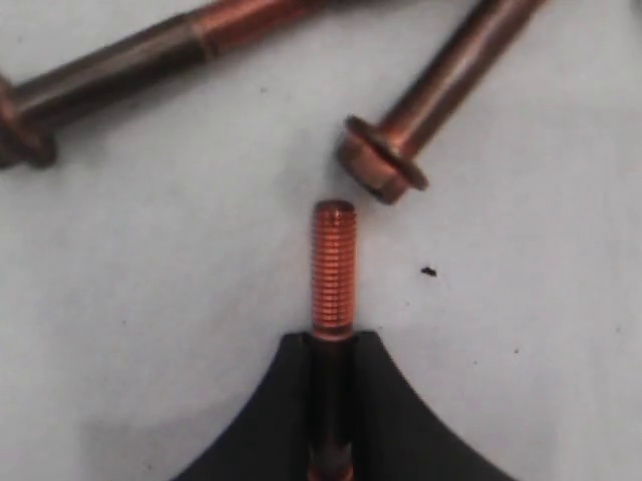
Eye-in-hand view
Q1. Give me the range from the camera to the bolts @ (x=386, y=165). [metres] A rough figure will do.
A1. 0.09 metres.

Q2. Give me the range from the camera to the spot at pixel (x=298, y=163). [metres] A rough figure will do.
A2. 0.10 metres.

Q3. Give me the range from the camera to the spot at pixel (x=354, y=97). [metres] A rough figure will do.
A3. 0.10 metres.

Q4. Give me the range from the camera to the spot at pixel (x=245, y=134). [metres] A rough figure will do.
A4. 0.10 metres.

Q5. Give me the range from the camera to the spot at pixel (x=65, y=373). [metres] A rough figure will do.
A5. 0.11 metres.

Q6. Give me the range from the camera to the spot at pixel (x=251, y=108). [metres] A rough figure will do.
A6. 0.10 metres.

